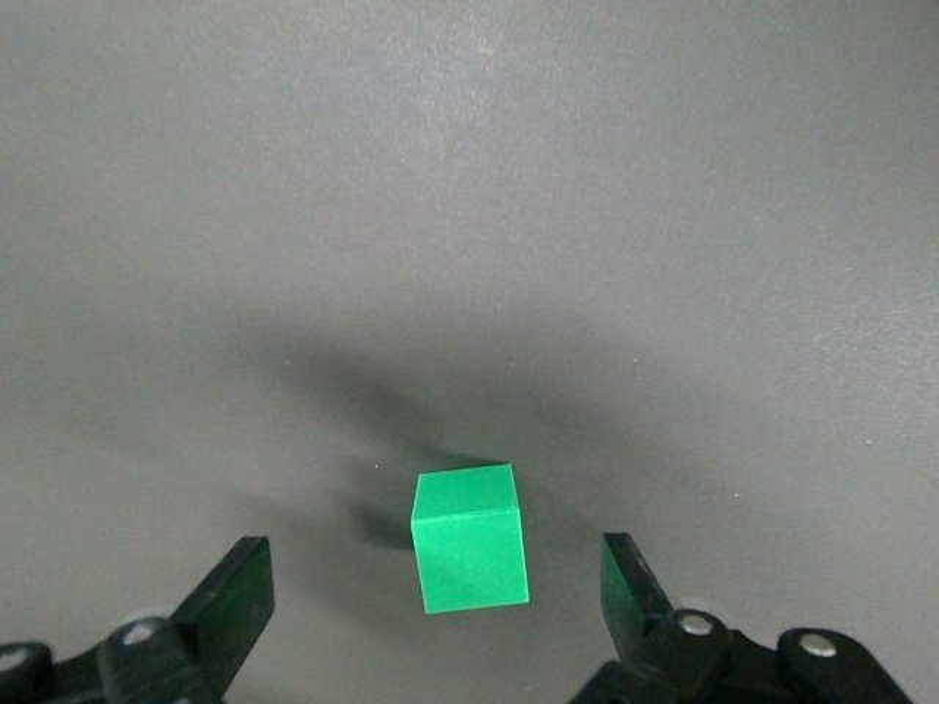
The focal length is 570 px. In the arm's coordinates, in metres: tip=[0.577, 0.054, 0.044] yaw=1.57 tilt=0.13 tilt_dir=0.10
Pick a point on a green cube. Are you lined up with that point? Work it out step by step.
Green cube: at (467, 517)
Going straight down, the gripper lands at: (440, 550)
Gap right in the image ≈ 0.009 m
Gap up in the image ≈ 0.011 m
Image right, in the arm's axes = (cos(yaw), sin(yaw)) = (cos(1.57), sin(1.57)) = (0.001, 1.000)
Image up, in the arm's axes = (-sin(yaw), cos(yaw)) = (-1.000, 0.001)
Move = gap right × image right + gap up × image up = 0.009 × (0.001, 1.000) + 0.011 × (-1.000, 0.001) = (-0.011, 0.009) m
New position = tip + move = (0.577, 0.054) + (-0.011, 0.009) = (0.566, 0.063) m
Distance to move = √((-0.011)² + 0.009²) = 0.014 m
Lined up (within 0.02 m)? 0.014 < 0.02, so yes
